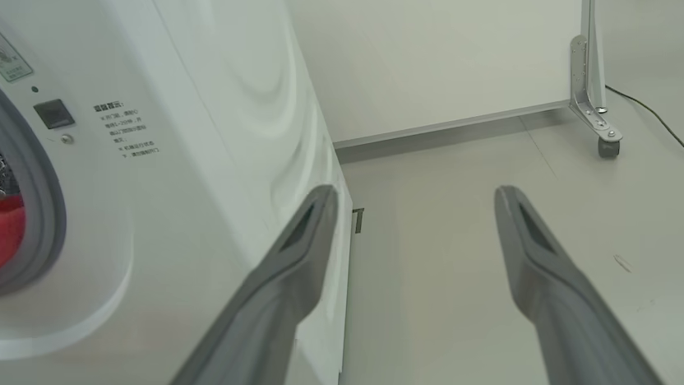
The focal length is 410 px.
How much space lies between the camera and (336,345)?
57.4 cm

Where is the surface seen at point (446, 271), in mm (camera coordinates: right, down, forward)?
(184, 140, 697)

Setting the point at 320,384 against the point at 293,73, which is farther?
the point at 293,73

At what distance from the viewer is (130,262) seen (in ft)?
1.305

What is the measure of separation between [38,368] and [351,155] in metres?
0.824

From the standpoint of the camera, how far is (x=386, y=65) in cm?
88.9

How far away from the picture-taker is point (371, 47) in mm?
870

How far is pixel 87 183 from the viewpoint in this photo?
36.8 centimetres

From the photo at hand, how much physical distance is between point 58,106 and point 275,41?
328 mm

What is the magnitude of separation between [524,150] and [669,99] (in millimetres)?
422

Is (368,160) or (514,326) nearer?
(514,326)

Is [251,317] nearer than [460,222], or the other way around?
[251,317]

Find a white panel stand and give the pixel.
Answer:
(609, 146)

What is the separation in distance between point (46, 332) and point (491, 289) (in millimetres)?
589

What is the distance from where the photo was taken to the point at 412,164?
3.380 ft

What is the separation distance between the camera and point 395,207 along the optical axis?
0.896 meters

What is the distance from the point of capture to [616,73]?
112.3 cm

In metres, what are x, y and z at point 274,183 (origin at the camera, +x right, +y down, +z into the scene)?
(-0.077, -0.011, 0.480)
